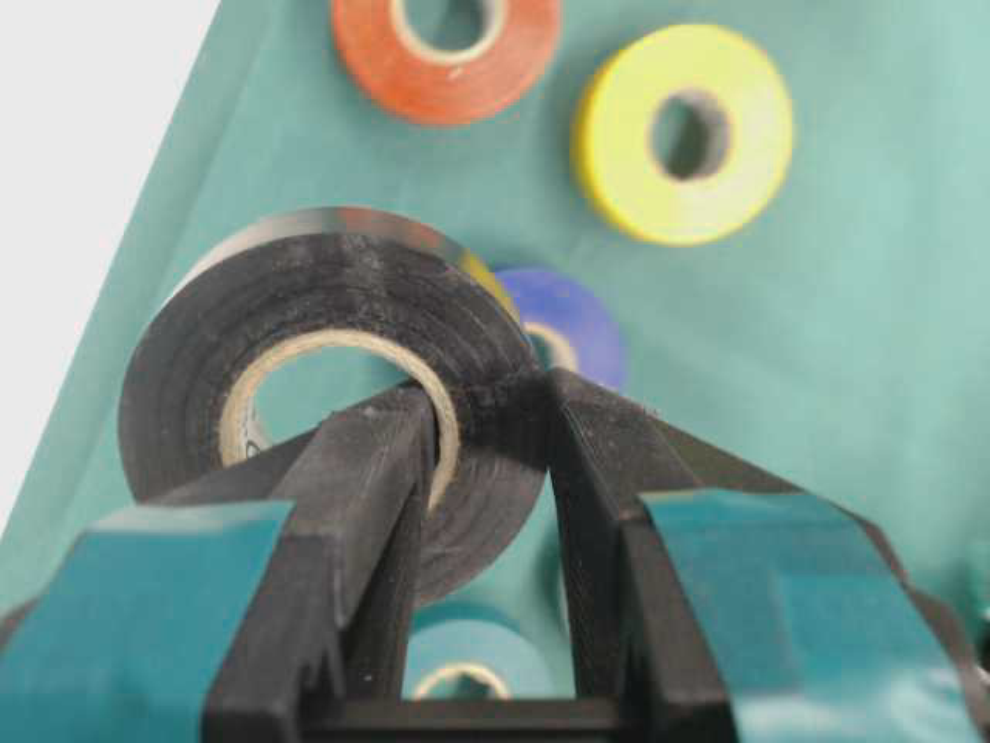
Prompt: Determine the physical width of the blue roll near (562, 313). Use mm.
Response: I'd estimate 25 millimetres.

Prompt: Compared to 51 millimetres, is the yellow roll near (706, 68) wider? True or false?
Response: true

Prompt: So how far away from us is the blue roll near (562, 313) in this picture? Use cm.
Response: The blue roll near (562, 313) sits about 34.7 centimetres away.

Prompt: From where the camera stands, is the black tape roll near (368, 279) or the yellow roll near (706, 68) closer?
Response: The black tape roll is nearer the lens.

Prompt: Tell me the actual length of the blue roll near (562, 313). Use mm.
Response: Roughly 56 millimetres.

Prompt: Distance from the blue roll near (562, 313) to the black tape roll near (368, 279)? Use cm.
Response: Best guess: 22.6 centimetres.

